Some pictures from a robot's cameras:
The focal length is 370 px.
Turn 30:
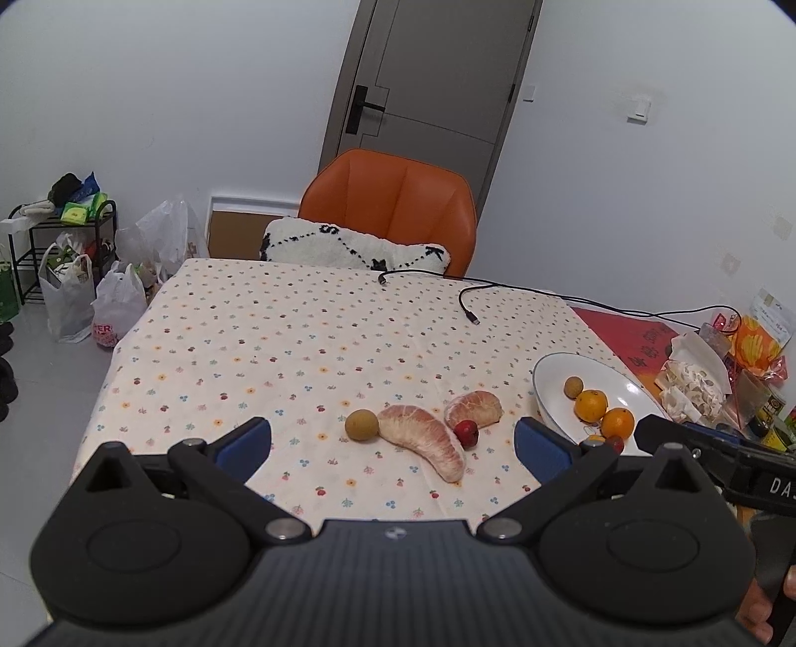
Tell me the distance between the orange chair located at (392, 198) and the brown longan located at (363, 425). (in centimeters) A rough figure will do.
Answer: 83cm
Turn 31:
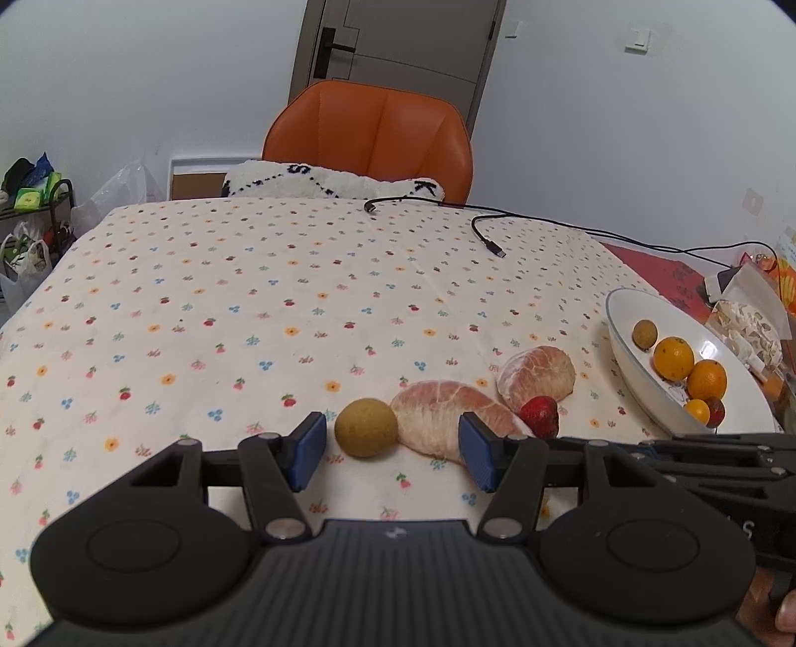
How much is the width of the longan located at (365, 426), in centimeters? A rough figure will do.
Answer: 3cm
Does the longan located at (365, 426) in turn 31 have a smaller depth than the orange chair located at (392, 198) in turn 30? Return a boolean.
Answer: True
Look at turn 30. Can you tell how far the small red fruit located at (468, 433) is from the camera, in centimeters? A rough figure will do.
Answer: 32cm
